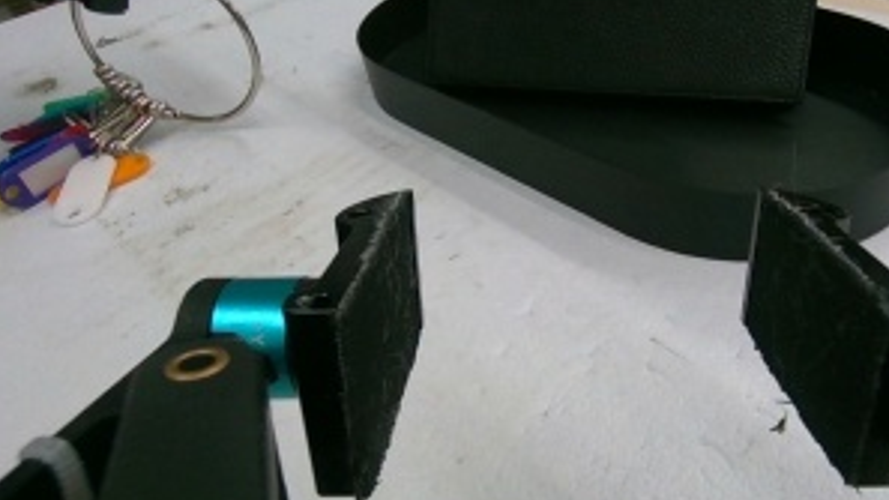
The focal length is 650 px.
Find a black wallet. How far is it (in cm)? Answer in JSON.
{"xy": [591, 4], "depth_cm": 30.3}
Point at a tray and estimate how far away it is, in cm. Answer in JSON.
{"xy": [824, 154], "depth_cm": 27.1}
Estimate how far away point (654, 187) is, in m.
0.22
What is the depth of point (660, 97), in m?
0.32
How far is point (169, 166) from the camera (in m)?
0.32
